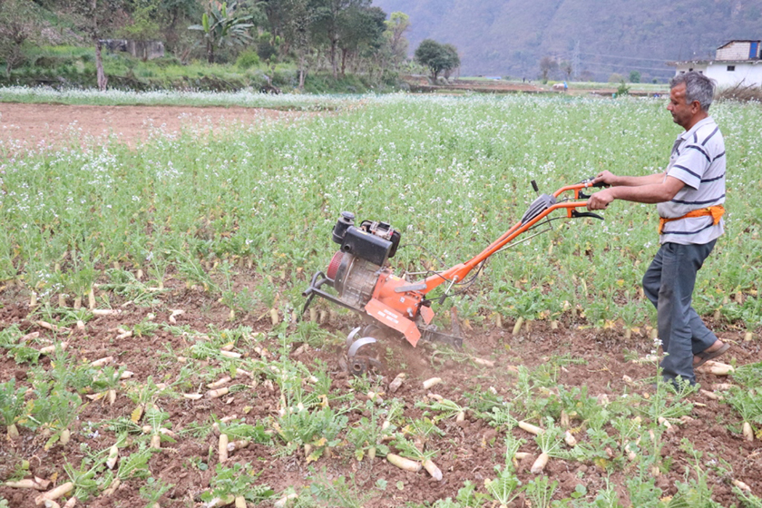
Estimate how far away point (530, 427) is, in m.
3.52
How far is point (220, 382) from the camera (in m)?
3.96
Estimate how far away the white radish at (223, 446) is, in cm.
332.6
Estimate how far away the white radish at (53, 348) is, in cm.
419.1
